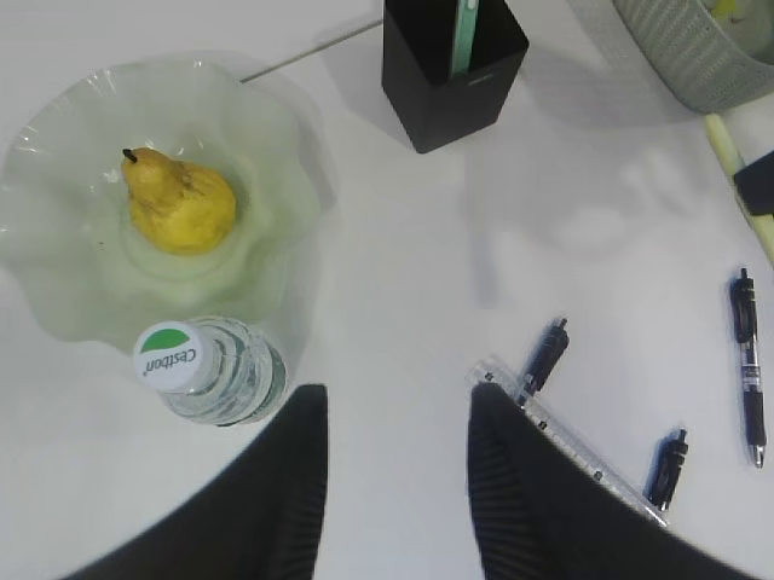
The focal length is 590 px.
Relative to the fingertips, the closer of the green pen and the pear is the pear.
